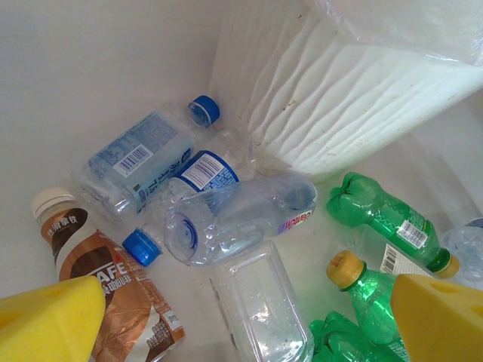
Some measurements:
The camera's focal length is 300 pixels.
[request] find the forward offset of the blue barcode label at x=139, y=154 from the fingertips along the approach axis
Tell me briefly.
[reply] The blue barcode label at x=139, y=154 is 17.1 centimetres ahead.
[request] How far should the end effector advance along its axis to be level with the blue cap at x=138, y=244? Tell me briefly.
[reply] The blue cap at x=138, y=244: 12.9 centimetres.
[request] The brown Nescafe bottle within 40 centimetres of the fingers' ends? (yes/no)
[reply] yes
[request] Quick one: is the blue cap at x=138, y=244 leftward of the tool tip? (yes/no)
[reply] yes
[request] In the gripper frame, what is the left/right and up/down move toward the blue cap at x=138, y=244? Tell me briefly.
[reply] You'd move 8.9 centimetres to the left and 8.3 centimetres down.
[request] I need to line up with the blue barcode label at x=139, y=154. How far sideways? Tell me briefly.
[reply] It comes to 9.1 centimetres to the left.
